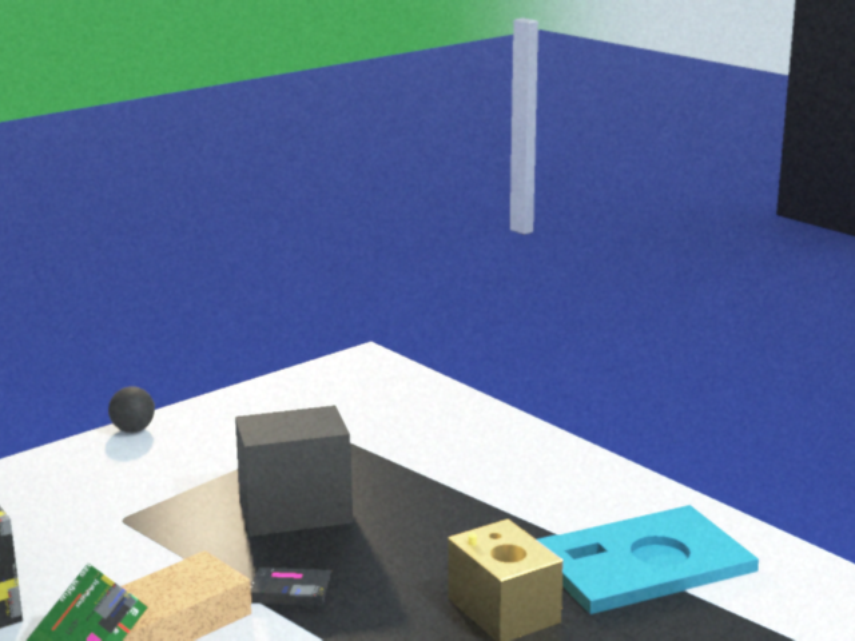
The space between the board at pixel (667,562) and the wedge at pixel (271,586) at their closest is 15.5 centimetres.
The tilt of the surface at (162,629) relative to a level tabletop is 90°.
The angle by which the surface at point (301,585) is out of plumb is 79°.
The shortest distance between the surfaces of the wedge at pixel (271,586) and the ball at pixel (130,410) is 26.2 centimetres.
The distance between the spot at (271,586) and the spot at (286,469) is 10.8 centimetres.
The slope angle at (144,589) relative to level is 0°.
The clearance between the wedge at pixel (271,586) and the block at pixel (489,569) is 9.1 centimetres.
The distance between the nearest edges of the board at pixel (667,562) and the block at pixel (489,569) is 2.5 centimetres.
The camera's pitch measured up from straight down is 69°.
